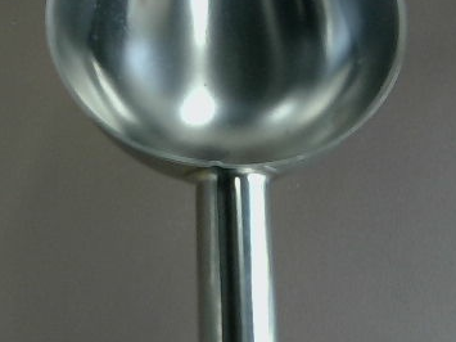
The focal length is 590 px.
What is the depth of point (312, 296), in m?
0.320
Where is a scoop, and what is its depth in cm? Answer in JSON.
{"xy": [225, 10], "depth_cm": 17.1}
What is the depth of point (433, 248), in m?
0.326
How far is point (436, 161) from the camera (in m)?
0.336
